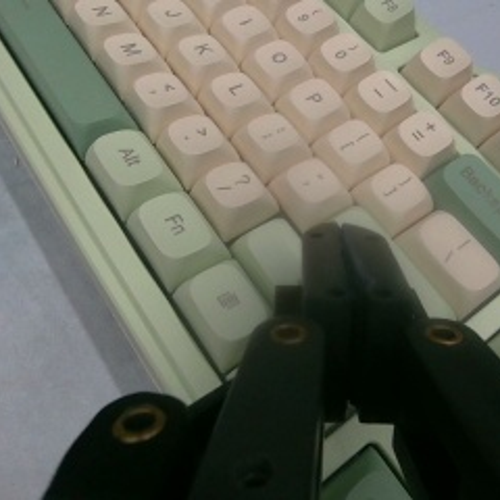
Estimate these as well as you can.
Report the depth value at the key near (453, 259). Give it in cm.
Answer: 11.6
Guess the length of the key near (453, 259). Give it in cm.
Answer: 2.5
how far is it the keyboard near (221, 123) to the key near (453, 259)
Give it in cm.
Answer: 7.4
Camera distance of the keyboard in cm?
Answer: 13.0
